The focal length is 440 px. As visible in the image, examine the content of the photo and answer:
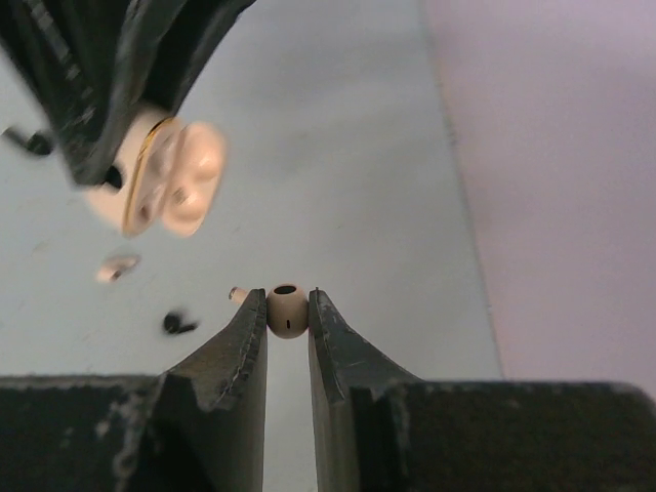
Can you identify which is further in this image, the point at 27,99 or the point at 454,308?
the point at 454,308

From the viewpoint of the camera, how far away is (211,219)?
383mm

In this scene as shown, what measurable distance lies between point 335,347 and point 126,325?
0.960 ft

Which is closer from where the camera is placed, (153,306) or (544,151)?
(153,306)

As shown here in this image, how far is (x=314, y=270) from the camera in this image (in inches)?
18.08

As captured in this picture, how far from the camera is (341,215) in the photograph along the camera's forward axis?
1.596 feet

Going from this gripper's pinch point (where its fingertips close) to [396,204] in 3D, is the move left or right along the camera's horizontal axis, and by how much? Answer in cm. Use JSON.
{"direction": "right", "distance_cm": 9.5}

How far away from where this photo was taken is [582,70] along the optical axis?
509mm

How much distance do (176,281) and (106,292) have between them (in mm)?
57

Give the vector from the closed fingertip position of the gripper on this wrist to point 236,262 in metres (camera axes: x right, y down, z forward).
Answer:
(-0.071, -0.002, 0.251)

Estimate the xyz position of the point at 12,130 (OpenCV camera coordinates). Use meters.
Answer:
(-0.217, -0.079, 0.284)

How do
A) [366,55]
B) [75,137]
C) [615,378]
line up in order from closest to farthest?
[75,137], [366,55], [615,378]

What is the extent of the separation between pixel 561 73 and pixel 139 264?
50.1 cm

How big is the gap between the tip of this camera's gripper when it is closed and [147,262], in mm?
237

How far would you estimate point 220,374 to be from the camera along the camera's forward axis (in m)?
0.08

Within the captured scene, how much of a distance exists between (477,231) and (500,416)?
26.15 inches

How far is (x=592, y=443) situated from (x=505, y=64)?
0.61 m

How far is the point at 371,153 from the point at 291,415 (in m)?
0.30

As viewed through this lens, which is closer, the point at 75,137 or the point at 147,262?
the point at 75,137

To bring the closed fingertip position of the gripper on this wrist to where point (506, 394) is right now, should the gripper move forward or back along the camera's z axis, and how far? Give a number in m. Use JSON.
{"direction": "back", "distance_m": 0.115}

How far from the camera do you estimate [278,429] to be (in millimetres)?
429

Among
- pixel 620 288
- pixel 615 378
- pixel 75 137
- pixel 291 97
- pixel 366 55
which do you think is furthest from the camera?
pixel 615 378

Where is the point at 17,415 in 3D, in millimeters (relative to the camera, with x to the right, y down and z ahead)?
(-23, 12, 30)

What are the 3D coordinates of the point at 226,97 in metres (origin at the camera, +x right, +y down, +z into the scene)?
(-0.093, -0.134, 0.394)

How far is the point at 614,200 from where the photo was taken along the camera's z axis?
1.754 feet

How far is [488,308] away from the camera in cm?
68.2

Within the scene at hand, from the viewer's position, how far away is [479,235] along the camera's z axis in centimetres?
66.5
